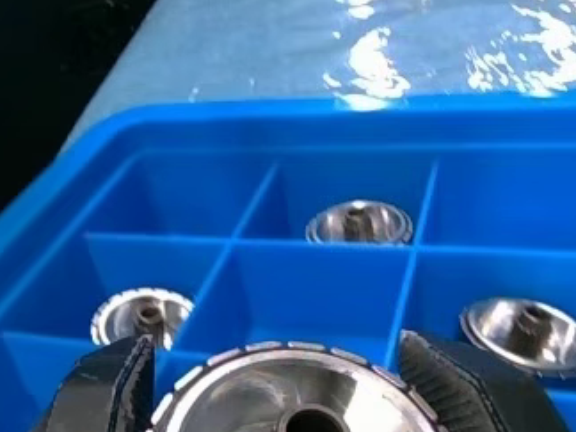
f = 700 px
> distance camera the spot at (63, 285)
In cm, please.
21.7 centimetres
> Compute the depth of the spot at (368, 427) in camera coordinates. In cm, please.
8.5 centimetres
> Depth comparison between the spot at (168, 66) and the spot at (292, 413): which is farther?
the spot at (168, 66)
